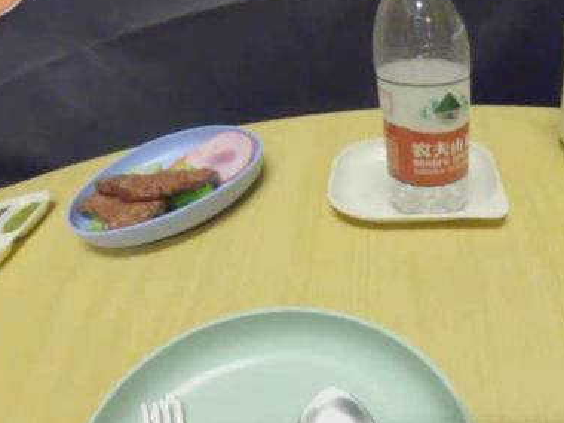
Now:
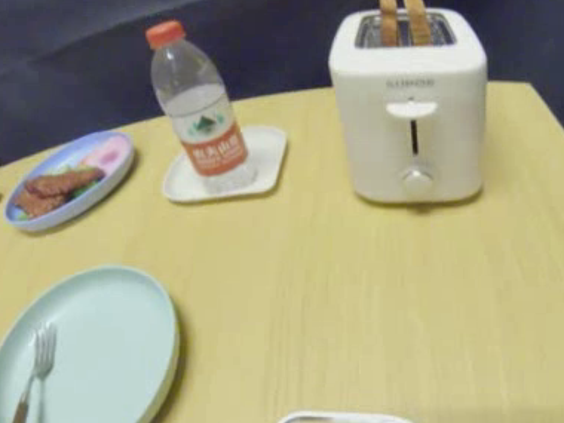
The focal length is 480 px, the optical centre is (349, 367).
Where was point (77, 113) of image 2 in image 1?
[153, 111]
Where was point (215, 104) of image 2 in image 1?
[459, 82]
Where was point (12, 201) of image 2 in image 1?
[77, 207]
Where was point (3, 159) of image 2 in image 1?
[54, 162]
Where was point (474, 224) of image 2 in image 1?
out of view
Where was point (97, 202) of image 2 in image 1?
[217, 214]
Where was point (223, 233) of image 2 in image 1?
[456, 271]
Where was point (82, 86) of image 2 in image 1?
[167, 78]
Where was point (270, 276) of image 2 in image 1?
[561, 341]
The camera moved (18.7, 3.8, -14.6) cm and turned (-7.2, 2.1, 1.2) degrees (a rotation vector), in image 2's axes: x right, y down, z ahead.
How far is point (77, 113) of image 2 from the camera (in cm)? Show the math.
Match in image 1: (153, 111)
Lens distortion: too large to triangulate
Depth ≈ 66.0 cm
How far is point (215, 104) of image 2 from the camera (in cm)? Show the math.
Match in image 1: (459, 82)
Lens distortion: too large to triangulate
Depth ≈ 36.9 cm
